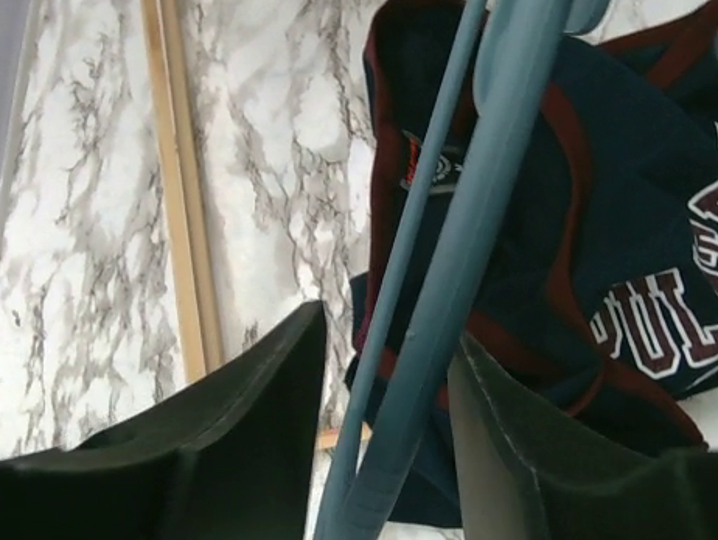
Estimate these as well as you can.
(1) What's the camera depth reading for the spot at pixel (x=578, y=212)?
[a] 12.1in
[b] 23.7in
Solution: a
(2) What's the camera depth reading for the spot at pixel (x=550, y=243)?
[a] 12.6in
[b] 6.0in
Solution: a
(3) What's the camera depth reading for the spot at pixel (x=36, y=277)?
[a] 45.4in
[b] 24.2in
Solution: b
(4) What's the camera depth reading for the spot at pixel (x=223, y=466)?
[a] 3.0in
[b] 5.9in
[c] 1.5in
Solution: a
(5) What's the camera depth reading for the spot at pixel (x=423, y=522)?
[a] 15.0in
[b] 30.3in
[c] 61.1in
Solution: a
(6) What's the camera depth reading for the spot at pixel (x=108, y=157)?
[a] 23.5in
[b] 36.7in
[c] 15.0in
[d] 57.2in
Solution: a
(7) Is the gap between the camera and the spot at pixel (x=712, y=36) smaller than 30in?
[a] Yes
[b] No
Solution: a
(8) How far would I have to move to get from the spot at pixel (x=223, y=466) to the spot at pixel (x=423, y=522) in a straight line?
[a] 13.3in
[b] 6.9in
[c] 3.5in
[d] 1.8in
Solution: a
